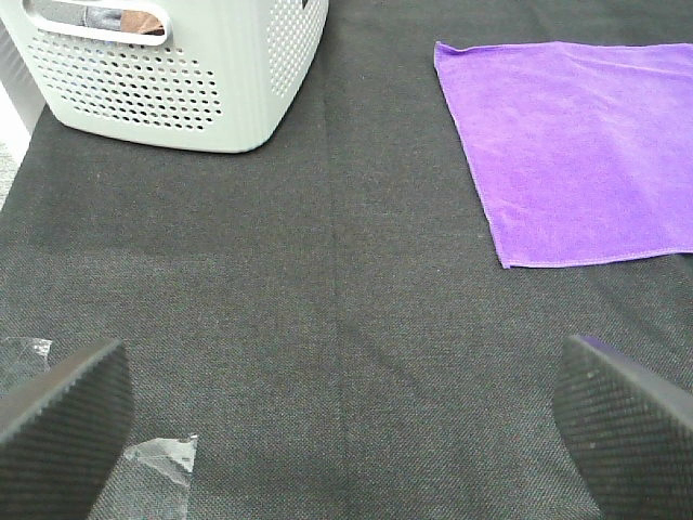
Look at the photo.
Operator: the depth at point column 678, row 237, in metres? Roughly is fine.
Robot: 0.46 m
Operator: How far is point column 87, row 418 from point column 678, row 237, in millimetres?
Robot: 492 mm
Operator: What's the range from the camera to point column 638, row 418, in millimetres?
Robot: 93 mm
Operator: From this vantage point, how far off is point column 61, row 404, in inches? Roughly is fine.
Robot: 4 in
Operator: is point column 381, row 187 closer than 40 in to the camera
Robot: Yes
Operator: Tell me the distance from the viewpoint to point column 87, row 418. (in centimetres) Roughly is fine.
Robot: 10 cm
